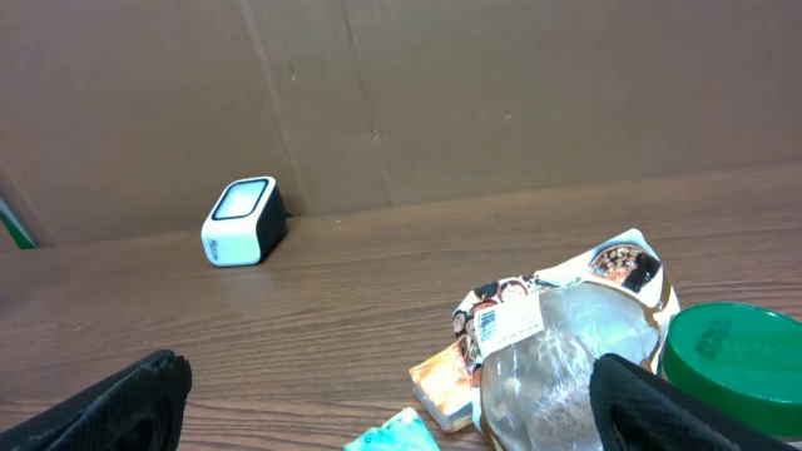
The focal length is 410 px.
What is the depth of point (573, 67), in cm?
51.7
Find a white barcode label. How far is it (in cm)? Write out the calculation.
Location: (509, 327)
Edge pixels: (476, 337), (541, 315)
Size in pixels = √((541 - 476)² + (337 - 315)²) = 69 px
Physical size ≈ 4.7 cm
Distance = focal length · physical size / size in pixels = 410 · 4.7 / 69 = 27.9 cm
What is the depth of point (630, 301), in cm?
23.7
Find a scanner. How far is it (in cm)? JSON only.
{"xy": [241, 222], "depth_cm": 55.3}
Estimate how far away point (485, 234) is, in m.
0.510
